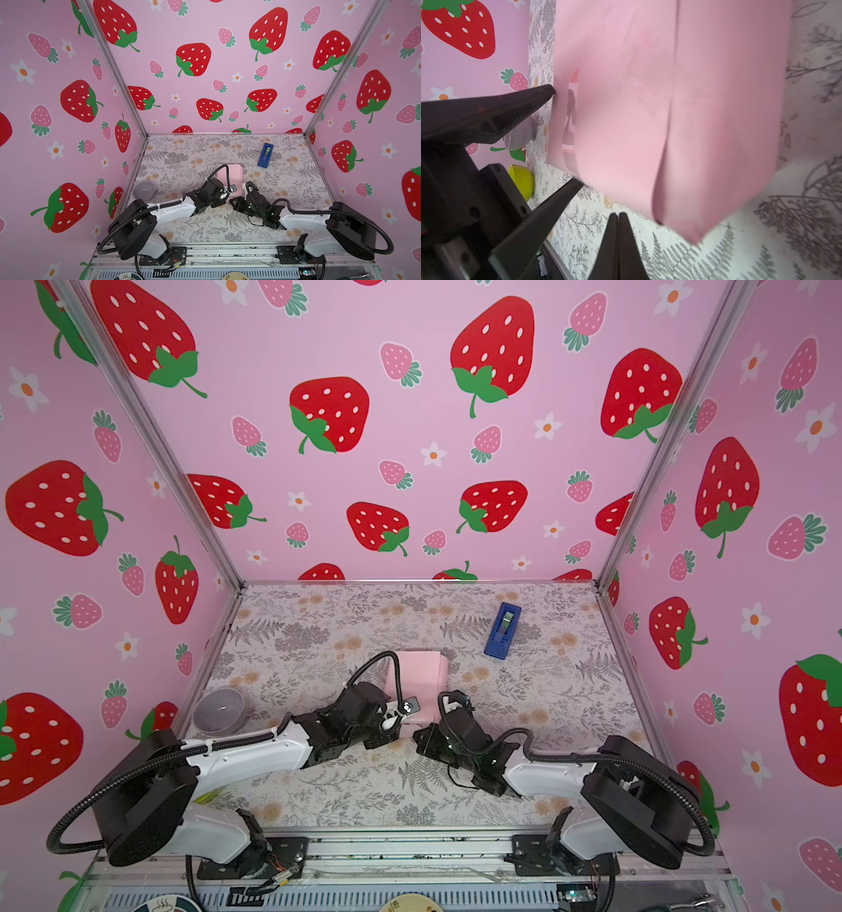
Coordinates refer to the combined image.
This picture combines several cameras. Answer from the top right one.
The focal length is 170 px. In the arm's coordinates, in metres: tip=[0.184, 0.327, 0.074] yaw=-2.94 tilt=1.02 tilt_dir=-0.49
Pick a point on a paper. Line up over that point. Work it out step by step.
Paper: pixel (680, 99)
Where the gripper would land: (678, 200)
Offset right in the picture ≈ 0.054 m
Offset up in the picture ≈ 0.052 m
Picture right, in the arm's axes = (cos(yaw), sin(yaw)) = (cos(-2.94), sin(-2.94)) = (-0.980, -0.200)
Picture up, in the arm's axes = (-sin(yaw), cos(yaw)) = (0.200, -0.980)
Move = offset right × picture right + offset up × picture up = 0.054 × (-0.980, -0.200) + 0.052 × (0.200, -0.980) = (-0.043, -0.062) m
New position = tip + move = (0.184, 0.327) + (-0.043, -0.062) = (0.141, 0.265) m
Distance to move = √((-0.043)² + (-0.062)²) = 0.075 m
Lined up already (within 0.02 m)? 0.075 ≥ 0.02, so no
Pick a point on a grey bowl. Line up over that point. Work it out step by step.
Grey bowl: pixel (520, 135)
Where the gripper would land: (678, 200)
Offset right in the picture ≈ -0.409 m
Offset up in the picture ≈ 0.069 m
Picture right, in the arm's axes = (cos(yaw), sin(yaw)) = (cos(-2.94), sin(-2.94)) = (-0.980, -0.200)
Picture up, in the arm's axes = (-sin(yaw), cos(yaw)) = (0.200, -0.980)
Move = offset right × picture right + offset up × picture up = -0.409 × (-0.980, -0.200) + 0.069 × (0.200, -0.980) = (0.415, 0.014) m
New position = tip + move = (0.184, 0.327) + (0.415, 0.014) = (0.599, 0.341) m
Distance to move = √(0.415² + 0.014²) = 0.415 m
Lined up already (within 0.02 m)? 0.415 ≥ 0.02, so no
